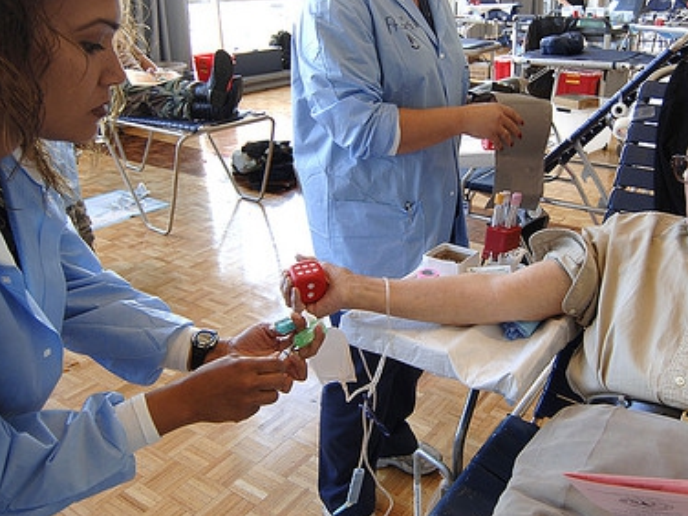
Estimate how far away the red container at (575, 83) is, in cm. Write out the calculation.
Opposite edges: (555, 83), (601, 83)
True size: about 35.2 cm
Size in the image = 601 - 555 = 46 px
Focal length: about 670 px
Distance = focal length * true size / size in the image = 670 * 35.2 / 46 = 512.7 cm
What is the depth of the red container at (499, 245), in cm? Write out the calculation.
Opposite edges: (483, 243), (520, 243)
True size: about 7.3 cm
Size in the image = 520 - 483 = 37 px
Distance = focal length * true size / size in the image = 670 * 7.3 / 37 = 132.2 cm
